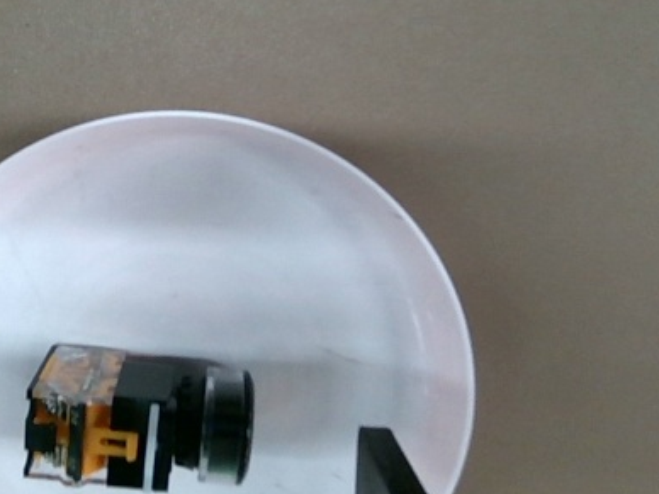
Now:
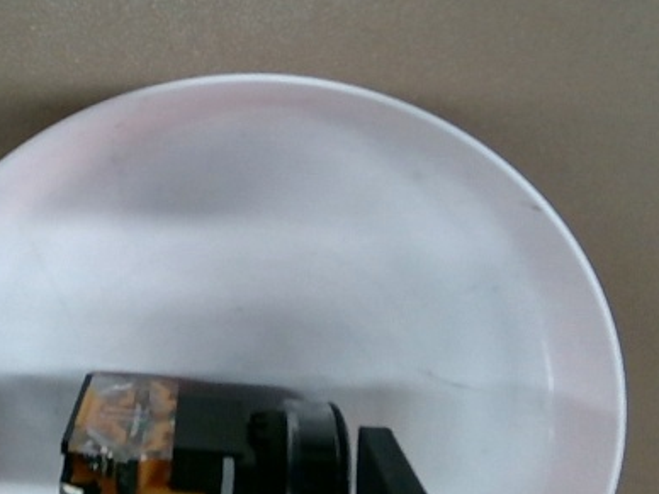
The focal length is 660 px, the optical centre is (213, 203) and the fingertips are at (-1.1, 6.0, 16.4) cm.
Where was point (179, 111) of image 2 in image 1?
[126, 137]
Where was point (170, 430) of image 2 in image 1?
[113, 385]
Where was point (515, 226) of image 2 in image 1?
[392, 234]
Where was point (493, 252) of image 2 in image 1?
[377, 255]
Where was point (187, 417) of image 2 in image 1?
[127, 375]
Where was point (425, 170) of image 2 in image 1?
[321, 187]
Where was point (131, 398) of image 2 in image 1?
[86, 363]
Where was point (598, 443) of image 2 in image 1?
[455, 410]
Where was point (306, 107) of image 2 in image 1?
[227, 137]
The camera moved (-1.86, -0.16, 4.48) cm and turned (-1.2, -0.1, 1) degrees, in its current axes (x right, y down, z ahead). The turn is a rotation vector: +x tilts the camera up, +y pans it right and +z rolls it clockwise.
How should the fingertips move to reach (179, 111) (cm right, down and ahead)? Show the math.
Match in image 1: (126, 137)
Lens distortion: small
Without the rotation = (126, 137) rotated by (1.2, 0.1, -1) degrees = (126, 125)
Parallax in x = 126 - 179 = -53 px
Pixels from centre = 126 - 213 = -87 px
Depth = (focal length * move right - pixels from centre * move ahead) / parallax = (660 * (-1.86) - (-87) * 4.48) / (-53) = (-1227.6 - (-389.76)) / (-53) = -837.84 / (-53) = 15.8 cm
Right of the camera = (x - centre x) * depth / focal length = (179 - 213) * 15.8 / 660 = -0.8 cm
Down from the camera = (y - centre y) * depth / focal length = (111 - 203) * 15.8 / 660 = -2.2 cm
From the fingertips = (right, down, depth) - fingertips = (-0.8, -2.2, 15.8) - (-1.1, 6.0, 16.4) = (0.3, -8.2, -0.6) cm
Would the fingertips close on that exact spot? no
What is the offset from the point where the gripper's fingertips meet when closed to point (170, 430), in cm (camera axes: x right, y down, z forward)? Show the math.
Match in image 1: (113, 385)
Lens distortion: small
Without the rotation = (113, 385) rotated by (1.2, 0.1, -1) degrees = (118, 372)
Parallax in y = 372 - 430 = -58 px
Pixels from centre = 372 - 203 = 169 px
Depth = (focal length * move down - pixels from centre * move ahead) / parallax = (660 * (-0.16) - 169 * 4.48) / (-58) = (-105.6 - 757.12) / (-58) = -862.72 / (-58) = 14.9 cm
Right of the camera = (x - centre x) * depth / focal length = (170 - 213) * 14.9 / 660 = -1.0 cm
Down from the camera = (y - centre y) * depth / focal length = (430 - 203) * 14.9 / 660 = 5.1 cm
From the fingertips = (right, down, depth) - fingertips = (-1.0, 5.1, 14.9) - (-1.1, 6.0, 16.4) = (0.1, -0.9, -1.5) cm
Would the fingertips close on that exact spot? yes
